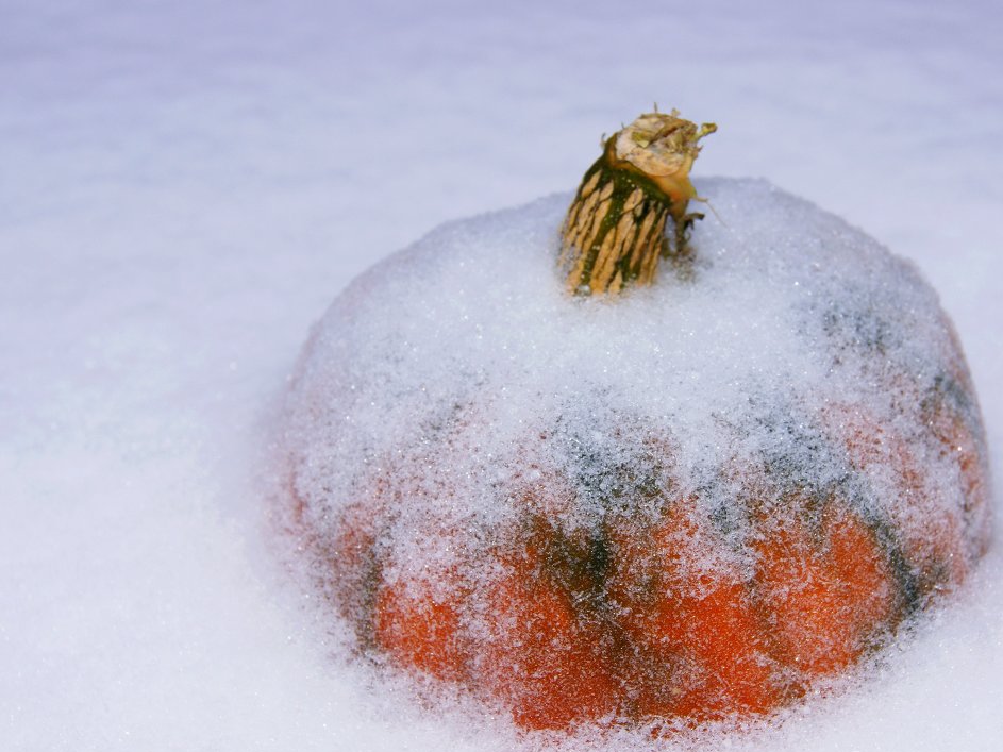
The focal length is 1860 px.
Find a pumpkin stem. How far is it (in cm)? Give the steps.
Pixel: (632, 204)
Opposite edges: (580, 295), (681, 118)
Span in the image = sqrt((681 - 580)**2 + (295 - 118)**2) = 204 px
True span ~ 6.1 cm
Depth = focal length * true span / span in the image = 1860 * 6.1 / 204 = 55.6 cm
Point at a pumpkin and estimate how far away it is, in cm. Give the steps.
Pixel: (635, 448)
Opposite edges: (285, 473), (981, 428)
Span in the image = sqrt((981 - 285)**2 + (473 - 428)**2) = 697 px
True span ~ 21.2 cm
Depth = focal length * true span / span in the image = 1860 * 21.2 / 697 = 56.6 cm
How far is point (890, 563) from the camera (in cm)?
57.7
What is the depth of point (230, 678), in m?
0.617
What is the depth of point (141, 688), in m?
0.618
